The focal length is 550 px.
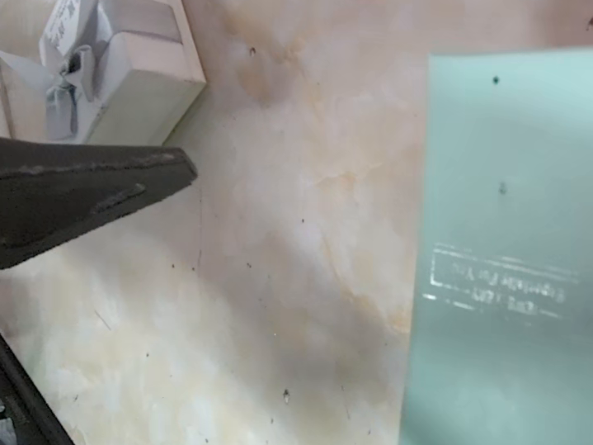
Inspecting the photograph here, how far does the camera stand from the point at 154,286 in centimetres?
29.4

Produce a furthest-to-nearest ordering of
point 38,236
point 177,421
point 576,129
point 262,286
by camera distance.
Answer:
point 177,421 → point 262,286 → point 38,236 → point 576,129

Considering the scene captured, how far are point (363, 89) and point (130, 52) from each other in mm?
97

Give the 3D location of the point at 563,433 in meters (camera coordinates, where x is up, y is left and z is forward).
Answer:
(-0.033, -0.045, 0.088)

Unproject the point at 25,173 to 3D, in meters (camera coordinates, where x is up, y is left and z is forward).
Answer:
(0.012, 0.065, 0.157)

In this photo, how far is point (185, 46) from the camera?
0.250m

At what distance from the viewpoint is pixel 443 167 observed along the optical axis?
0.347 ft

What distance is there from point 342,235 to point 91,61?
0.409 ft

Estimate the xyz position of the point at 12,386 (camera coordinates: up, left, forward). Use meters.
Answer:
(-0.106, 0.189, 0.444)

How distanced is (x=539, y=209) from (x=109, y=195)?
12.7 cm

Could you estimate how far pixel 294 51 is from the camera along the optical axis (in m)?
0.212

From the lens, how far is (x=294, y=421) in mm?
213

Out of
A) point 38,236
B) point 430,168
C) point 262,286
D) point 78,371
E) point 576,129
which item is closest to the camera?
point 576,129

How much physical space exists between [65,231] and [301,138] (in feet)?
0.262

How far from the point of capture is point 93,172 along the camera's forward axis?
163 mm

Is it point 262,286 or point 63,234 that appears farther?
point 262,286

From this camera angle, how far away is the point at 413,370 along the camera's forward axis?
0.112 m

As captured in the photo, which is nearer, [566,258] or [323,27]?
[566,258]

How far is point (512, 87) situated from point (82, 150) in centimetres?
11.5

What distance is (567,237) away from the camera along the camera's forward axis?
0.087 metres

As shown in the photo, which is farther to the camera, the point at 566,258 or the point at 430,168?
the point at 430,168

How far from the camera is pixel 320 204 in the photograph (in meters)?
0.201

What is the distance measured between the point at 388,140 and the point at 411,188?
0.057ft
